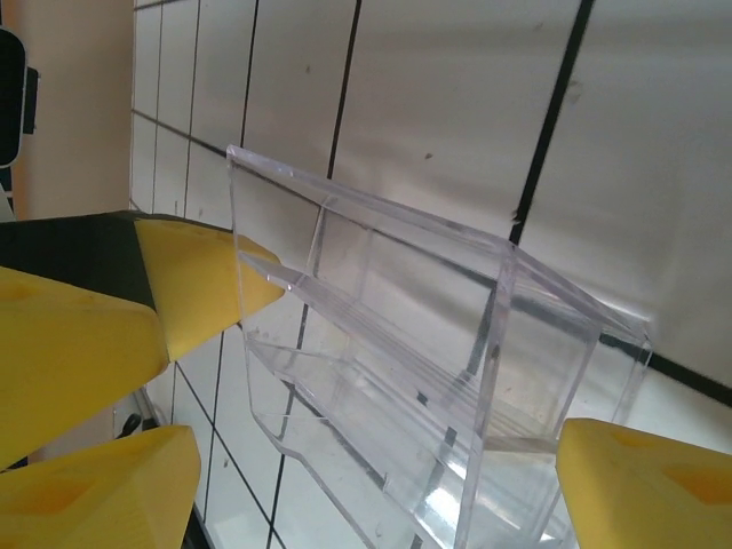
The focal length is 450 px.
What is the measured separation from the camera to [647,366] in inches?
4.11

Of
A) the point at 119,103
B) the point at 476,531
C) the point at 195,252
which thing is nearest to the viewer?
the point at 476,531

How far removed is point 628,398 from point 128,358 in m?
0.11

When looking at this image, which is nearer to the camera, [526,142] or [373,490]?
[526,142]

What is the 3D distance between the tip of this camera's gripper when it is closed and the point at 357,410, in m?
0.10

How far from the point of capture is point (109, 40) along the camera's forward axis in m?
0.50

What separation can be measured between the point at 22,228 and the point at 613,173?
0.585ft

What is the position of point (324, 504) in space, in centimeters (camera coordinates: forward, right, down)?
(22.2, -2.0, 11.2)

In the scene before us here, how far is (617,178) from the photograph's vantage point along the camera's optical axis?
0.353 feet

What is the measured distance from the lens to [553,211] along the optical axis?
4.74 inches

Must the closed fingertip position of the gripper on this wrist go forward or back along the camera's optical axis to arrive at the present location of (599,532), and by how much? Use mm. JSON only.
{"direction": "back", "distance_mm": 17}

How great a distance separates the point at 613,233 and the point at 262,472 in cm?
24.7

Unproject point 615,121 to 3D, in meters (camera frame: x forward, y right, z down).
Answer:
(0.107, 0.060, -0.038)

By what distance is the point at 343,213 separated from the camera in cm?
19.6

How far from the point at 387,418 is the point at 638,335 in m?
0.10

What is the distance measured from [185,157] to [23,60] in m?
0.22

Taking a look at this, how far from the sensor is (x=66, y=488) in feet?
0.23

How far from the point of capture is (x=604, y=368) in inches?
4.42

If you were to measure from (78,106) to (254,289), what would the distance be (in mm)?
496

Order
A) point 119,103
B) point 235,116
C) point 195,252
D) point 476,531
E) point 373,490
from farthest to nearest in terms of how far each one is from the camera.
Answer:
point 119,103, point 235,116, point 373,490, point 195,252, point 476,531

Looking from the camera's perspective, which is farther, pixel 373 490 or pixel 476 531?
pixel 373 490

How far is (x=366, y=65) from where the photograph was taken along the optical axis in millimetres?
178

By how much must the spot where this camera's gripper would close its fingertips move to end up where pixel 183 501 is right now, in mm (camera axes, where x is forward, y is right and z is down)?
(-6, -38, 9)

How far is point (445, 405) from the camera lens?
15.4cm

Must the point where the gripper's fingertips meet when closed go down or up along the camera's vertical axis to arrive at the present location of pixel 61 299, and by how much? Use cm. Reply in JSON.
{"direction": "up", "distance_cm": 3.0}

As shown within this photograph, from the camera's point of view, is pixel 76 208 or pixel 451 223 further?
pixel 76 208

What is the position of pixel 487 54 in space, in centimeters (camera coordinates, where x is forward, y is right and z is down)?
(13.4, 3.6, -6.7)
